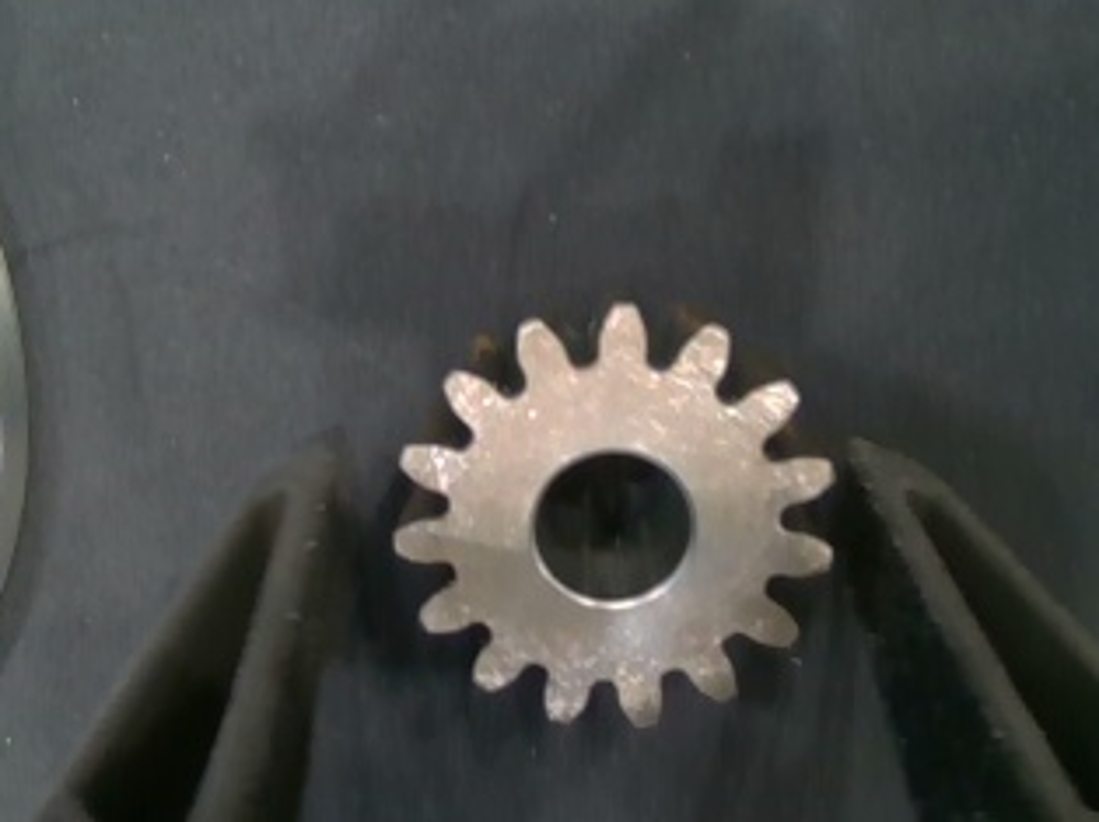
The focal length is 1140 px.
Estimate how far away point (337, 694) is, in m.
0.14
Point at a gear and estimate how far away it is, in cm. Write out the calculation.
Pixel: (610, 407)
Opposite edges: (603, 680), (633, 311)
Apparent span = √((633 − 603)² + (680 − 311)²) = 370 px
Physical span ≈ 3.7 cm
Depth = focal length × physical span ÷ apparent span = 1140 × 3.7 ÷ 370 = 11.4 cm
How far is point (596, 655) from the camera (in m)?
0.12
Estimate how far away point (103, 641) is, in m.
0.14
